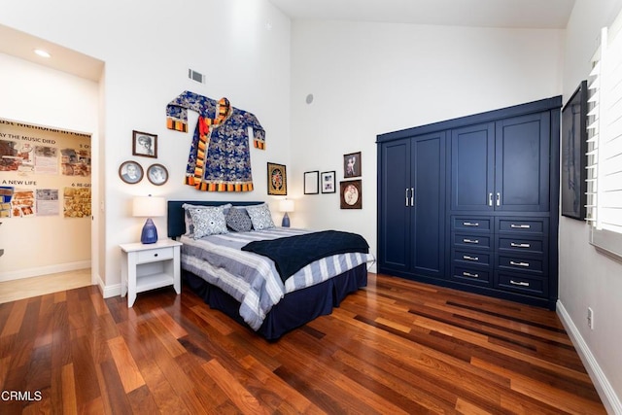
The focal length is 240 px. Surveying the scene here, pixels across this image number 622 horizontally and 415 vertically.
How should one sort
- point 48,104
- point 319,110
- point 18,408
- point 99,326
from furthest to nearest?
1. point 319,110
2. point 48,104
3. point 99,326
4. point 18,408

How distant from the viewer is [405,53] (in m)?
3.49

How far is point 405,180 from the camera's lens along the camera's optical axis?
351cm

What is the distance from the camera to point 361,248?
120 inches

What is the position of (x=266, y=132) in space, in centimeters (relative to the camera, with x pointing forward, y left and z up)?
(470, 85, 144)

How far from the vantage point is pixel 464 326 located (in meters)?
2.17

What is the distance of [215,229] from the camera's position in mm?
3244

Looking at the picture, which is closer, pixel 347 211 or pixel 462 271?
pixel 462 271

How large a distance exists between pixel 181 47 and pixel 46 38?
142 centimetres

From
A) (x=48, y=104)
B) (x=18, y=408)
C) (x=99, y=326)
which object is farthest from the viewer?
(x=48, y=104)

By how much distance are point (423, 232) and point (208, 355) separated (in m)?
2.87

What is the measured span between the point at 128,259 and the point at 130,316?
1.90ft

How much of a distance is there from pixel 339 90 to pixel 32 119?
4105 mm

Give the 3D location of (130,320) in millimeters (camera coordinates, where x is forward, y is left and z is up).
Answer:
(2271, 1677, -1049)

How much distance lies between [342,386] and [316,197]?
344 centimetres

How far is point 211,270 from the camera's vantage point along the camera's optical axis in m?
2.56

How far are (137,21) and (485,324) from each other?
508 cm

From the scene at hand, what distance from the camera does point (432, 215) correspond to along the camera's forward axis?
327cm

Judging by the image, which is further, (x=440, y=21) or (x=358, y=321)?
(x=440, y=21)

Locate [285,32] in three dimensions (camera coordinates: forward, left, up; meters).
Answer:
(4.97, 0.52, 3.56)

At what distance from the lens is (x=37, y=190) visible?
3537 mm

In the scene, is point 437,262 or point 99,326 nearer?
point 99,326

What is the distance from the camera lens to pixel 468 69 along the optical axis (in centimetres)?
301
